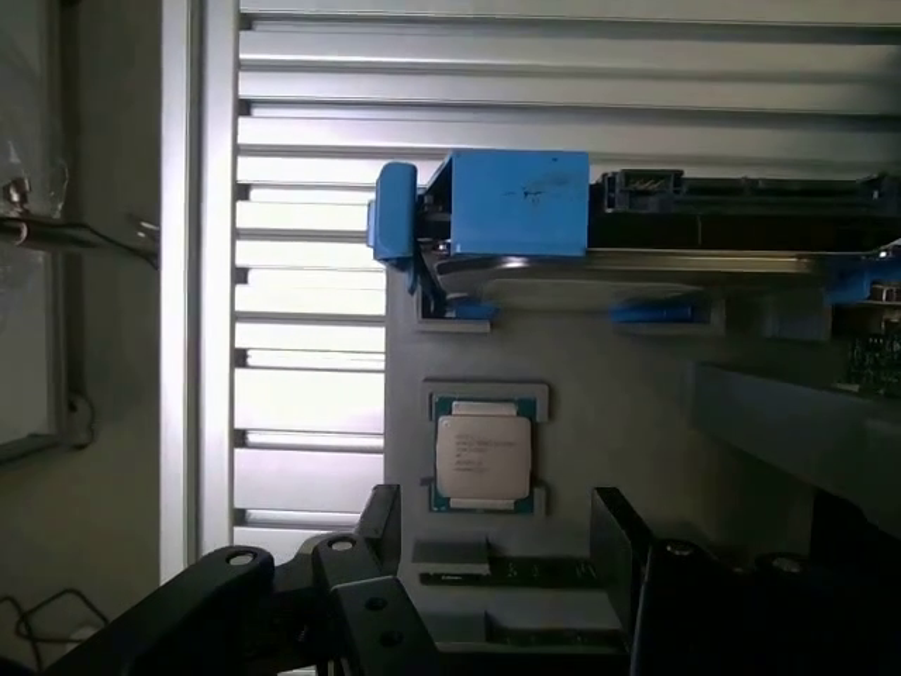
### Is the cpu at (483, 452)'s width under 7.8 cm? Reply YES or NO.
YES

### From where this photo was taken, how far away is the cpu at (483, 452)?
24.7 cm

